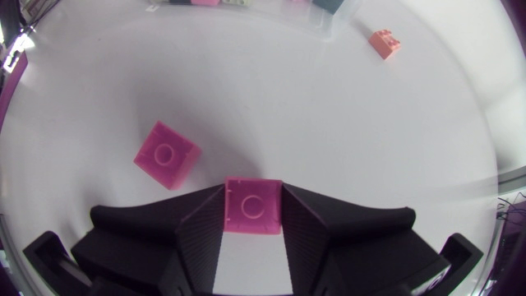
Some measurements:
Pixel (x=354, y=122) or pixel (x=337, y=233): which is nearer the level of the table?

pixel (x=354, y=122)

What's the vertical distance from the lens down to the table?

around 5.0 inches

